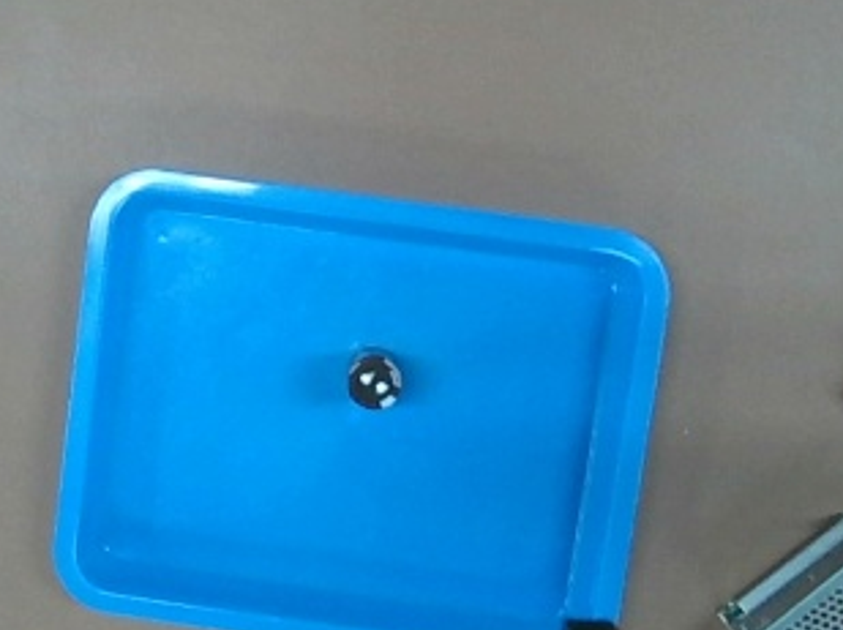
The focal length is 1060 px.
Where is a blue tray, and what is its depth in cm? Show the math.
Position in the image: (454, 519)
Edge pixels: (75, 386), (643, 461)
Span in pixels = √((643 - 75)² + (461 - 386)²) = 573 px
Real span ≈ 33.2 cm
Distance = focal length × real span / span in pixels = 1060 × 33.2 / 573 = 61.4 cm
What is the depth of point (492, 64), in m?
0.62
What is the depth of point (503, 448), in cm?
63.7
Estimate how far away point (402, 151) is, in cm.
63.0
